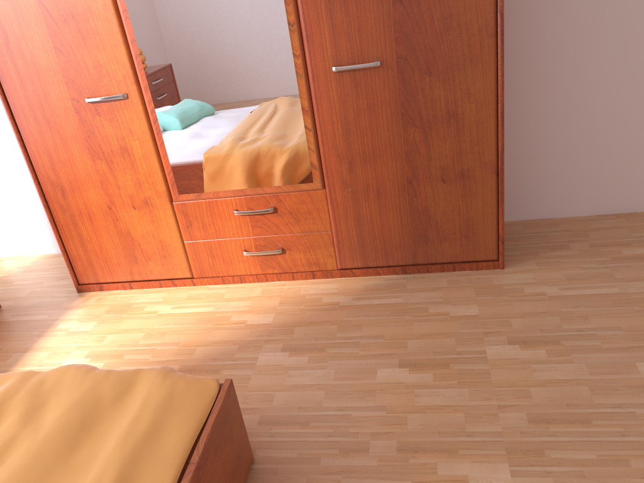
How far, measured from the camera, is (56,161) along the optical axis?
7.96ft

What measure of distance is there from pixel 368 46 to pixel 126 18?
917mm

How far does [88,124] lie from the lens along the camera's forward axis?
232 centimetres

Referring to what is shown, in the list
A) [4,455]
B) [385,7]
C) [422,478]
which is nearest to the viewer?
[4,455]

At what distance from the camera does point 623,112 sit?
8.04 ft

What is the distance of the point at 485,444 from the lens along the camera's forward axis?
1.56m

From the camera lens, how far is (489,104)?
2065 mm

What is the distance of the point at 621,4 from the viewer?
2.26 meters

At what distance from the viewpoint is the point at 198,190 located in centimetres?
239

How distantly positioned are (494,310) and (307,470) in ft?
3.15

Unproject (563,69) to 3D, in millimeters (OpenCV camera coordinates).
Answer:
(1040, -742, 2405)

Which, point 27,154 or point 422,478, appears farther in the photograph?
point 27,154

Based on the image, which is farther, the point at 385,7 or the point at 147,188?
the point at 147,188

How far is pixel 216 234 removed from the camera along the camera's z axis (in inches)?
98.0

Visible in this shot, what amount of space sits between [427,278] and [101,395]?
141 centimetres

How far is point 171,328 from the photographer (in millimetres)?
2327

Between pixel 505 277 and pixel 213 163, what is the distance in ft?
4.26

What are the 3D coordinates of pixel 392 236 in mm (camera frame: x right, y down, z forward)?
(300, -20, 2368)

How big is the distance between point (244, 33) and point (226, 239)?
886mm

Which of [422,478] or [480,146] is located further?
[480,146]

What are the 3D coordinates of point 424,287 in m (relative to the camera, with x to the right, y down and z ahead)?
(0.43, 0.19, 2.32)

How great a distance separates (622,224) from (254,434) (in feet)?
6.31

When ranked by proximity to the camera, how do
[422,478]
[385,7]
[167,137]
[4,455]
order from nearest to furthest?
1. [4,455]
2. [422,478]
3. [385,7]
4. [167,137]
